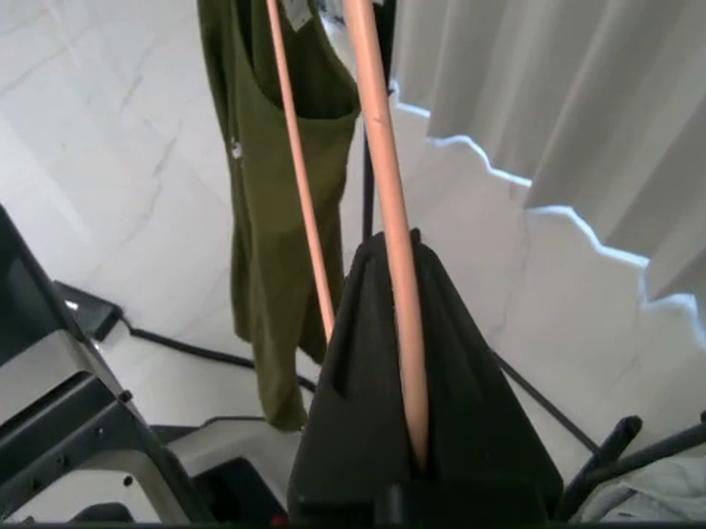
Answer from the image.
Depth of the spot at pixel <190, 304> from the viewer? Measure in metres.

Around 1.263 metres.

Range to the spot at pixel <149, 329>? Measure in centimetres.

Around 122.3 centimetres.

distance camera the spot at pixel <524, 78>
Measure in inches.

Around 49.9 inches.

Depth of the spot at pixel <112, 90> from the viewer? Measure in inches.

Around 67.8 inches.

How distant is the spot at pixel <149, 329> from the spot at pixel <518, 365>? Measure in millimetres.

Around 944 millimetres.

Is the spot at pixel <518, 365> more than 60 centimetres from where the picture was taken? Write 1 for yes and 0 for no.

1

